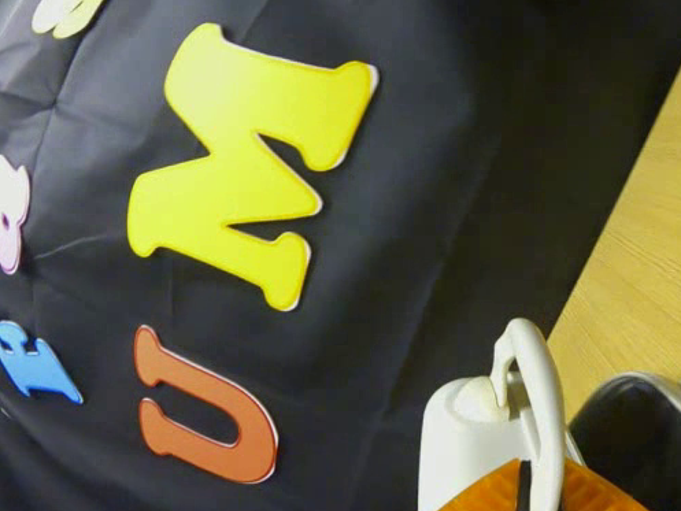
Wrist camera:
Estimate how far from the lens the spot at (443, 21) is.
around 44.6 cm
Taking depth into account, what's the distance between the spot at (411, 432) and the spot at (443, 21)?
around 62.7 cm
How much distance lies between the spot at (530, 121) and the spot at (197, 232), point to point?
around 44.8 cm
